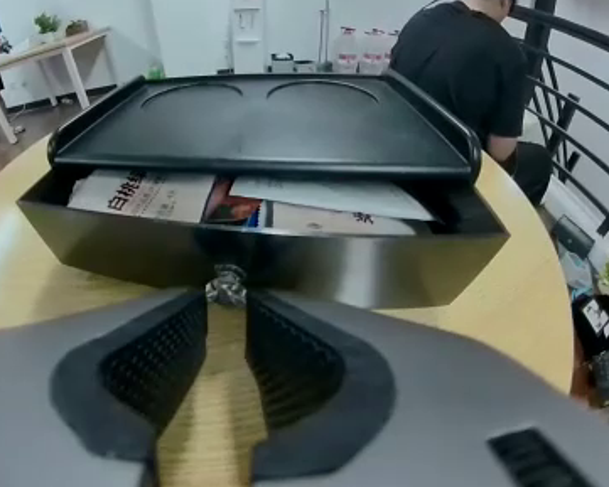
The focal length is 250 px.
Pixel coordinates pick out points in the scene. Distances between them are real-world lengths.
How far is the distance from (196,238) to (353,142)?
9.7cm

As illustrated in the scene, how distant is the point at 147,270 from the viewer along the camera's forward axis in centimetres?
12.3

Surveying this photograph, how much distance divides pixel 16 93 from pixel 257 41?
9.796ft

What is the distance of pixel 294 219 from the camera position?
0.409ft

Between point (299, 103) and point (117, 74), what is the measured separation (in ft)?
9.904

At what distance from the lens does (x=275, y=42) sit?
82.70 inches

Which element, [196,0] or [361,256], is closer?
[361,256]

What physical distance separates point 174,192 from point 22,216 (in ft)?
0.602

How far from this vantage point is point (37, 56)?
0.804 meters

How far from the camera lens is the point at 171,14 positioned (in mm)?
1466

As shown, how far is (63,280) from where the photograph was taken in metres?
0.127

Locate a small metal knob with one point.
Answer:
(226, 287)

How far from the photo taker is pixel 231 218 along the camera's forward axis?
118 millimetres

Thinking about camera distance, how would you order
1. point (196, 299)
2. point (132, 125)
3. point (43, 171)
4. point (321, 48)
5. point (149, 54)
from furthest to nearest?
point (321, 48) → point (149, 54) → point (43, 171) → point (132, 125) → point (196, 299)

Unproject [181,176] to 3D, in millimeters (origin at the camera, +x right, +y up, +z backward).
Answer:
(-65, 34, -121)

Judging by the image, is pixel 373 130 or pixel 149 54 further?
pixel 149 54

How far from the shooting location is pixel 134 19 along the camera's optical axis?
1.442 meters

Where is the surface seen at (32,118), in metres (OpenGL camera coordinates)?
(-2.808, 1.151, -1.450)
